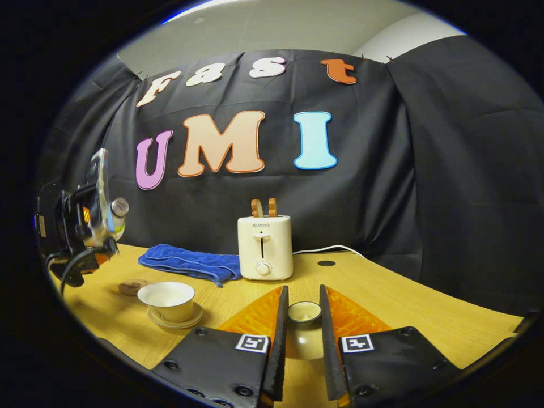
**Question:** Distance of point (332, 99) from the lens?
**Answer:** 709 millimetres from the camera.

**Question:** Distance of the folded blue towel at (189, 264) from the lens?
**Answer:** 443 millimetres from the camera.

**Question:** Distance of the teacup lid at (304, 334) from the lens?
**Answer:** 89 millimetres from the camera.

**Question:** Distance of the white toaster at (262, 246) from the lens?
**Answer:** 411 millimetres from the camera.

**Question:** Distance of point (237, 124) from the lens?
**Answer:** 739 millimetres from the camera.

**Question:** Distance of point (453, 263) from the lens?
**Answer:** 366 millimetres from the camera.

